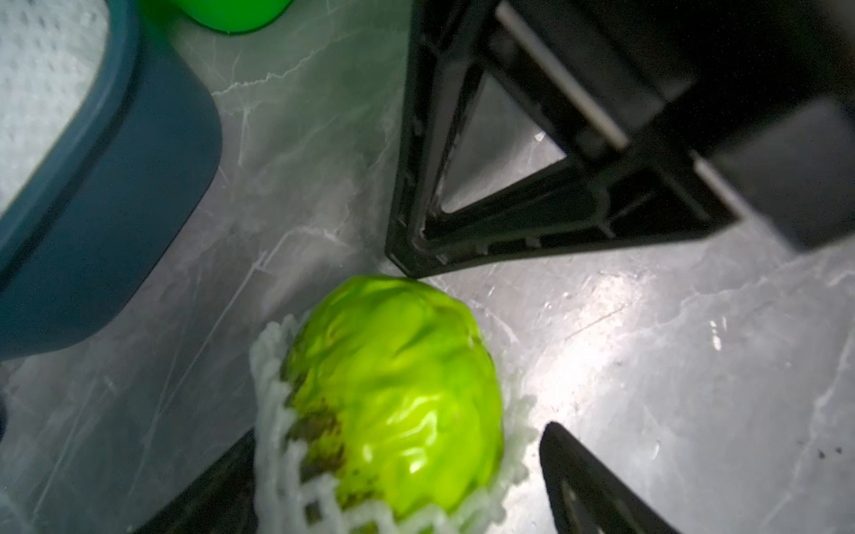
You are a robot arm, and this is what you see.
In gripper terms, how much left/right and up/down until the tool tip points at the dark blue-grey plastic tub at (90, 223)? Give it in inches. No need to be exact.
left: 4 inches; up: 2 inches
What's the distance to the dark blue-grey plastic tub from the camera position? Give it in inches. No need to be exact.
~4 inches
